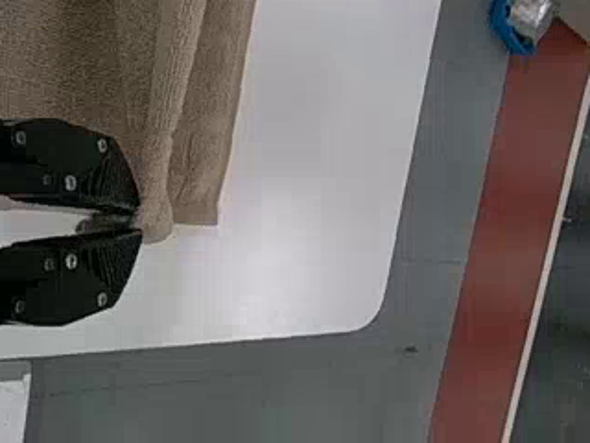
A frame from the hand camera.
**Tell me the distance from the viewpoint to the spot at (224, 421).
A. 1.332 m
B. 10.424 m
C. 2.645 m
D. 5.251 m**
A.

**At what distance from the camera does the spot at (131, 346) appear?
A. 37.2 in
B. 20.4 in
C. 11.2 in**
C.

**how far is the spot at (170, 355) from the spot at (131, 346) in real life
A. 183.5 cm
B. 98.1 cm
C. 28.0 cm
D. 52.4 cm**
B.

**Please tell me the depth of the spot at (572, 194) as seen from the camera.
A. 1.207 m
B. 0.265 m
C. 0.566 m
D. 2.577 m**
D.

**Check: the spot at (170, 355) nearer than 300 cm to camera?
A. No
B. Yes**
B.

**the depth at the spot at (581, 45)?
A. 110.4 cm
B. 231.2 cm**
B.

